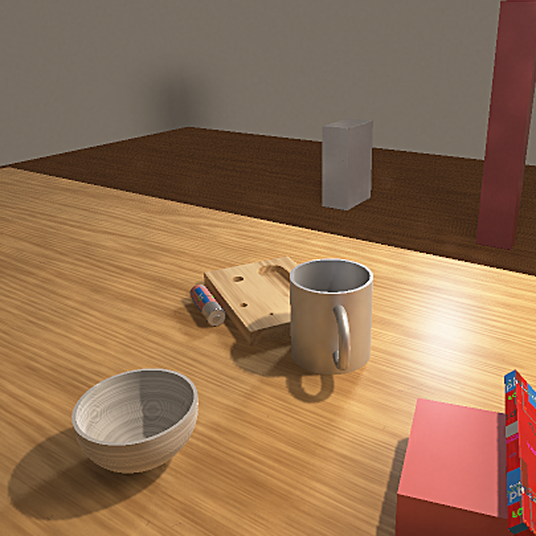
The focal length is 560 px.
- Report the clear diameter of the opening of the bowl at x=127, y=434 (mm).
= 84
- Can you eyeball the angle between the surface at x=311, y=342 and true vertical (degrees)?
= 0
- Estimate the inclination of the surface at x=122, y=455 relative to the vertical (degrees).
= 6
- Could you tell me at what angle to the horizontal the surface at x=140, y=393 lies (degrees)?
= 71
